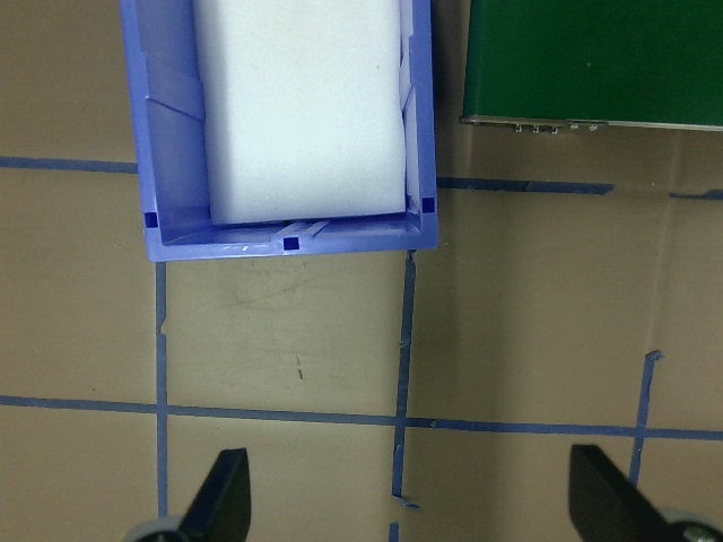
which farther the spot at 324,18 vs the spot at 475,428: spot at 475,428
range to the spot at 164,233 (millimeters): 363
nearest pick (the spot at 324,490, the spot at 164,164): spot at 164,164
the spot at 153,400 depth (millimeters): 526
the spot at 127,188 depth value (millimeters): 495
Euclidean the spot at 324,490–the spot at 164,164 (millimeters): 359
